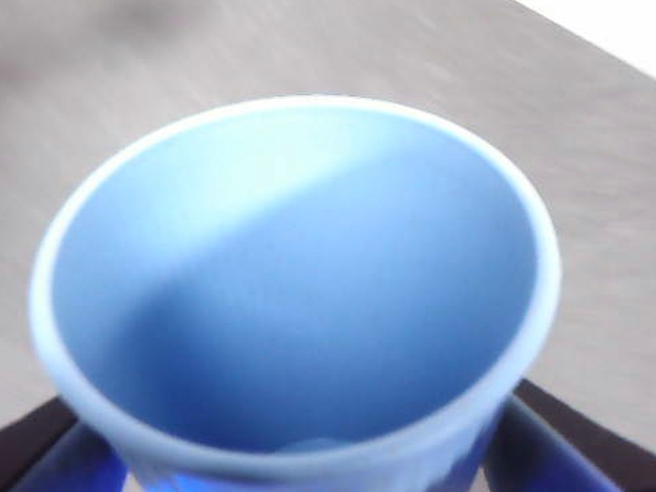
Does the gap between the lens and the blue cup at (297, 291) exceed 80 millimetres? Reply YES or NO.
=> YES
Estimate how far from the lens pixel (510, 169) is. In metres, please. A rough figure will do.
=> 0.09 metres
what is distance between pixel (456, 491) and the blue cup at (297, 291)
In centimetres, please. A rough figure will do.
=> 6 centimetres
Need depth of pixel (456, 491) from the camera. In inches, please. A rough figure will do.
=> 4 inches
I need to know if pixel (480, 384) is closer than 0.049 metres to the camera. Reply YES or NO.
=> NO
